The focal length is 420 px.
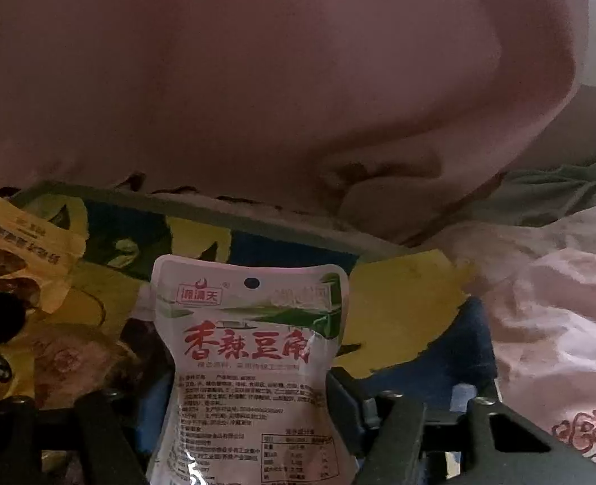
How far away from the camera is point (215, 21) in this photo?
0.42 meters

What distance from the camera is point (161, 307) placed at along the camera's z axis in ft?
0.55

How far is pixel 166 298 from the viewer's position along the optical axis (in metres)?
0.17

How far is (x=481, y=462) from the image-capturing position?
6.4 centimetres

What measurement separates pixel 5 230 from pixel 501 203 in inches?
20.60

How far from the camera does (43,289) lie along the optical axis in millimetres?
165

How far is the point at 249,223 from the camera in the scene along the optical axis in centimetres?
32.8

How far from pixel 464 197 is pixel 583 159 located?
12.34 inches

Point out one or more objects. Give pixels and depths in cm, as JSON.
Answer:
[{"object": "box", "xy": [404, 292], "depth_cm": 29.2}, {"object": "yellow packet", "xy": [48, 259], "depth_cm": 16.9}]

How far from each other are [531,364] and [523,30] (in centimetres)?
30.5

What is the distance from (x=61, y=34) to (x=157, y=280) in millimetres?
431

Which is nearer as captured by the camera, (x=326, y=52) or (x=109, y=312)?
(x=109, y=312)

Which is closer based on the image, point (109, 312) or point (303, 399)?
point (303, 399)

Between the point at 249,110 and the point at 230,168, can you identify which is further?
the point at 230,168

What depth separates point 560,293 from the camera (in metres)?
0.29

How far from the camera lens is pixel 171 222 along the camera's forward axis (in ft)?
1.06

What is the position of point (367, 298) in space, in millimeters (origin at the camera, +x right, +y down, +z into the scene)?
(50, 39, 296)

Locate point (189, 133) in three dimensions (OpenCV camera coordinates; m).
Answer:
(-0.131, -0.136, 0.495)
